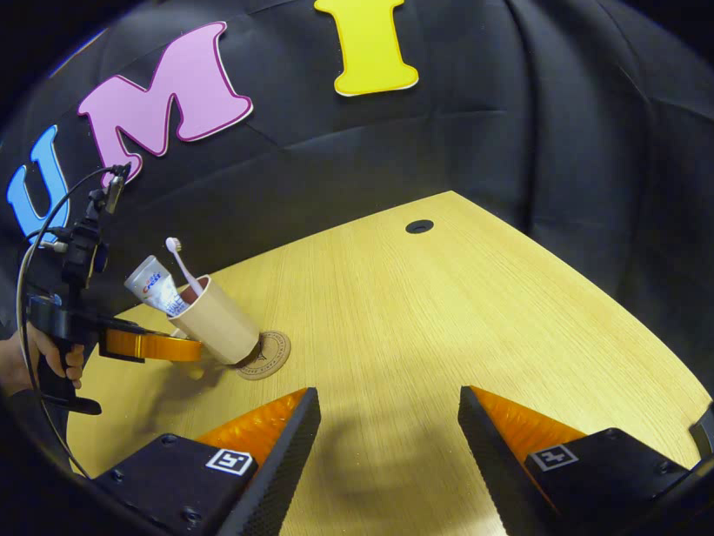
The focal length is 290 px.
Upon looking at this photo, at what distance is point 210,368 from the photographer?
0.329 m

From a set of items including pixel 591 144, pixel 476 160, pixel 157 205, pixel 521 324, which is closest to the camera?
pixel 521 324

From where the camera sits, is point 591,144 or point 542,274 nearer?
point 542,274

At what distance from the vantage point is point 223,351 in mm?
288

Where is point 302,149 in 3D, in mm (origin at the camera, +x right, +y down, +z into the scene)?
(-106, -253, 478)

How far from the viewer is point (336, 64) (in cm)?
37.8

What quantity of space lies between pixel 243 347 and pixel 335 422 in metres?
0.151

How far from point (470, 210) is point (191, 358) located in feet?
1.728

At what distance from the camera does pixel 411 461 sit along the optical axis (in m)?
0.169

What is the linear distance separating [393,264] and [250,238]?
0.341m

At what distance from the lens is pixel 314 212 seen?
1.890 ft

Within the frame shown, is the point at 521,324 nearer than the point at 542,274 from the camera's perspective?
Yes

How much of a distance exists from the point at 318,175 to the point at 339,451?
1.674 ft

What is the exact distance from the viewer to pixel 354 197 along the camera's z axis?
57.0 cm

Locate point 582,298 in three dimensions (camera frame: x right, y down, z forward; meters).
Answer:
(0.259, 0.039, 0.245)

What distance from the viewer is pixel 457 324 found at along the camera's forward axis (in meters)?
0.284

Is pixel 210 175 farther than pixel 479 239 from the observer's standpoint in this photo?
Yes

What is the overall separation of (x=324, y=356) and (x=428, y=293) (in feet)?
0.504

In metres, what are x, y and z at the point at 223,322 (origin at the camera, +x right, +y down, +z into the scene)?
(-0.150, 0.068, 0.281)

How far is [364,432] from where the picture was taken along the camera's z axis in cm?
20.3

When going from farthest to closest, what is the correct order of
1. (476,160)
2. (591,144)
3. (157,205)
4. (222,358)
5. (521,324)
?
(476,160), (157,205), (591,144), (222,358), (521,324)

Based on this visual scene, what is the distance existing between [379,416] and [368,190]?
1.588 feet

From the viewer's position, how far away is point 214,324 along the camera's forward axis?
0.897ft
